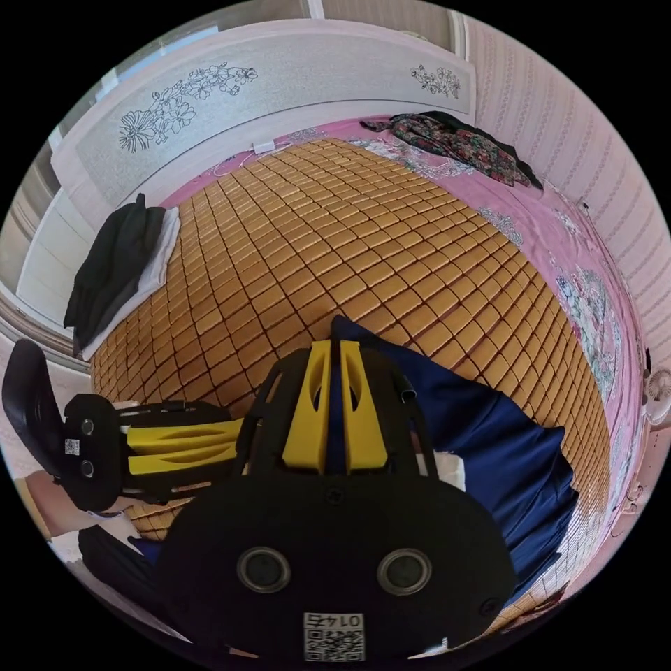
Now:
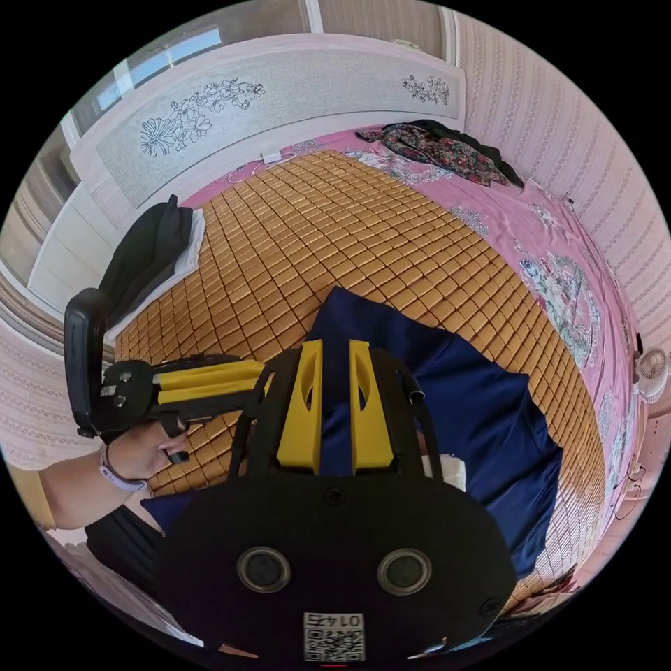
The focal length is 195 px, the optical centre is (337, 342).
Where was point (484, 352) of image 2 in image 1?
[525, 406]
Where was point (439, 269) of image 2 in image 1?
[477, 291]
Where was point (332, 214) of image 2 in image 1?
[333, 211]
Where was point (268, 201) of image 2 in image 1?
[253, 195]
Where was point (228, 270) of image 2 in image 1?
[197, 287]
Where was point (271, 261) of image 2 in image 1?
[250, 275]
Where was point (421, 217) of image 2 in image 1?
[448, 218]
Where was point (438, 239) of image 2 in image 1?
[472, 249]
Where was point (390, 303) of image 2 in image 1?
[416, 345]
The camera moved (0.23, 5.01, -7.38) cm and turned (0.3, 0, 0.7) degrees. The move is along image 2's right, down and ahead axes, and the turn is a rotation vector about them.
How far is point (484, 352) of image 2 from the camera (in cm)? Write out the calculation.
In image 1: (525, 406)
Lens distortion: too large to triangulate
Estimated depth ≈ 20.6 cm
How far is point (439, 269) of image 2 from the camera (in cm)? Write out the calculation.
In image 1: (477, 291)
Lens distortion: too large to triangulate
Estimated depth ≈ 24.9 cm
